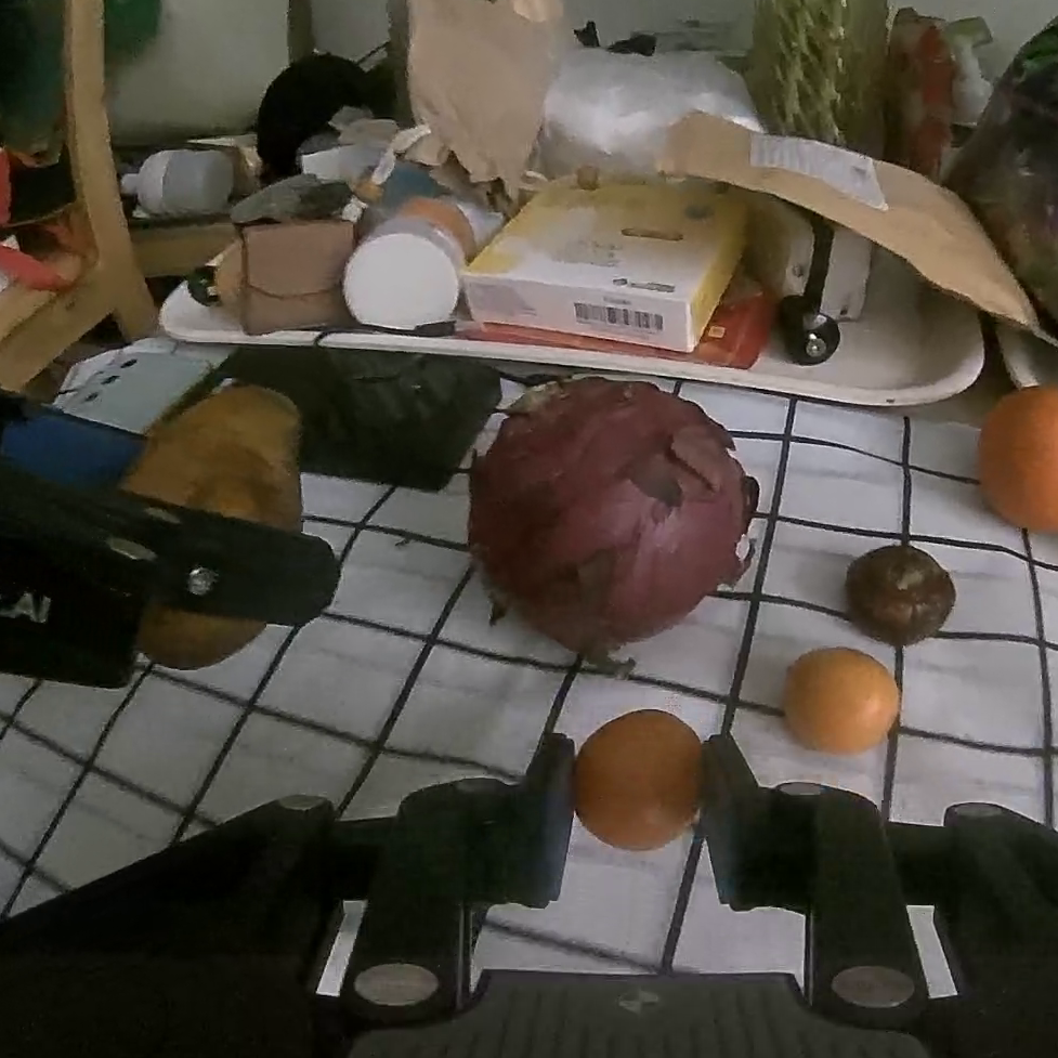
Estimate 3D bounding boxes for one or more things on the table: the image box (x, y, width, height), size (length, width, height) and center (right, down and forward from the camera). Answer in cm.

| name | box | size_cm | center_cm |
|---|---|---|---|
| dark brown round fruit | [846, 545, 110, 101] | [3.1, 2.6, 1.7] | [10.9, 2.1, 22.5] |

